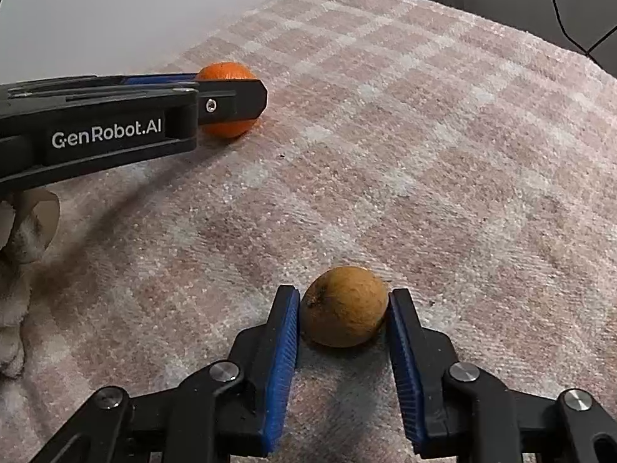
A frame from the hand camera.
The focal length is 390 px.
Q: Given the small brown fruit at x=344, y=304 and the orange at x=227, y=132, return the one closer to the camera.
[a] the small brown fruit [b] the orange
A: a
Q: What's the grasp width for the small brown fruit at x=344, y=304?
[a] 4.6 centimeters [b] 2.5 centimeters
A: b
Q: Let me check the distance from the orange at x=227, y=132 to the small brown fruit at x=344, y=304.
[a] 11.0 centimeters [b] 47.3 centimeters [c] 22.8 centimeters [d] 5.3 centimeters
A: a
